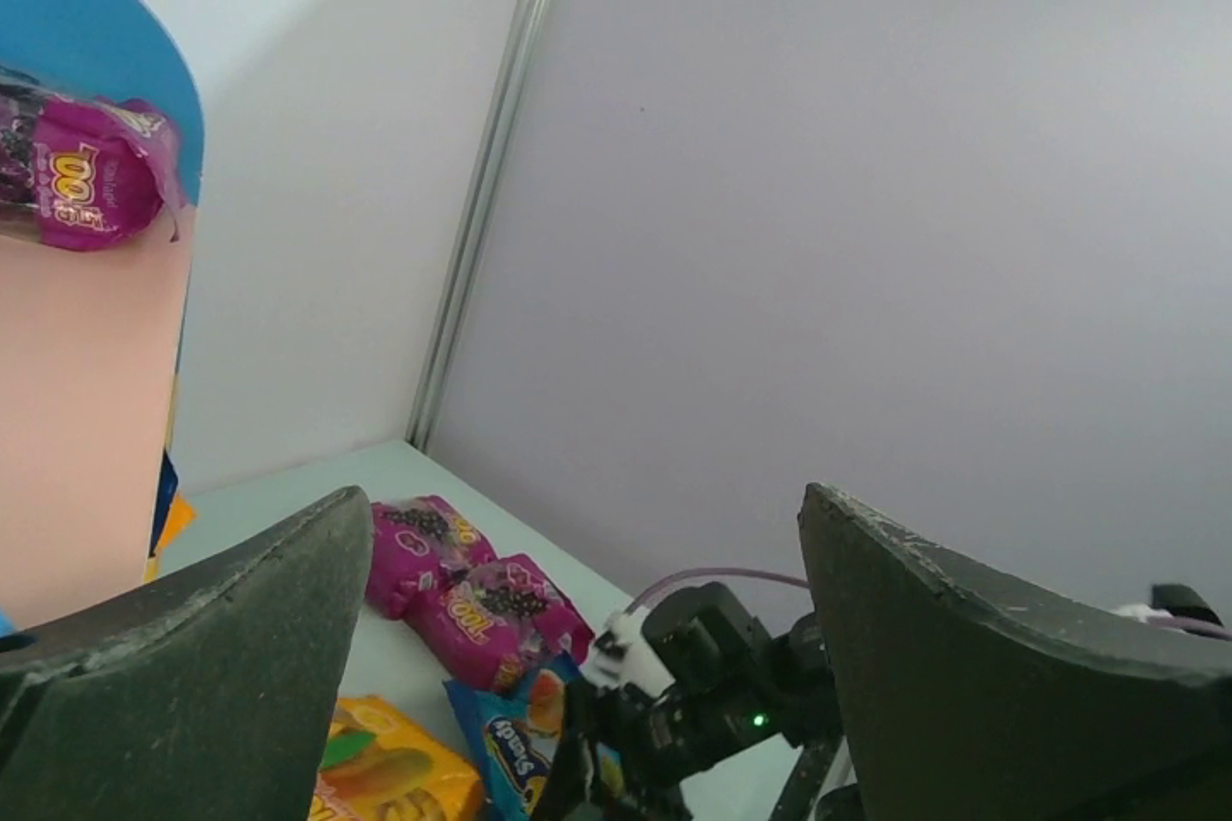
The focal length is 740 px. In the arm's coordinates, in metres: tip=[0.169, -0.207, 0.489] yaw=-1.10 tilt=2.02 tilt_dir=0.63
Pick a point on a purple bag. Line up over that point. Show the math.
Purple bag: pixel (5, 158)
Spot straight below the gripper: (478, 788)
Offset right in the image: about -0.277 m
Offset up in the image: about 0.236 m
Image right, in the arm's axes = (cos(yaw), sin(yaw)) = (cos(-1.10), sin(-1.10)) = (0.454, -0.891)
Image up, in the arm's axes = (-sin(yaw), cos(yaw)) = (0.891, 0.454)
Move = offset right * image right + offset up * image up = -0.277 * (0.454, -0.891) + 0.236 * (0.891, 0.454) = (0.085, 0.354) m
Goal = tip + move = (0.169, -0.207) + (0.085, 0.354) = (0.254, 0.147) m
Length of the move = sqrt(0.085^2 + 0.354^2) = 0.364 m
Lined up already (within 0.02 m)? 0.364 >= 0.02, so no
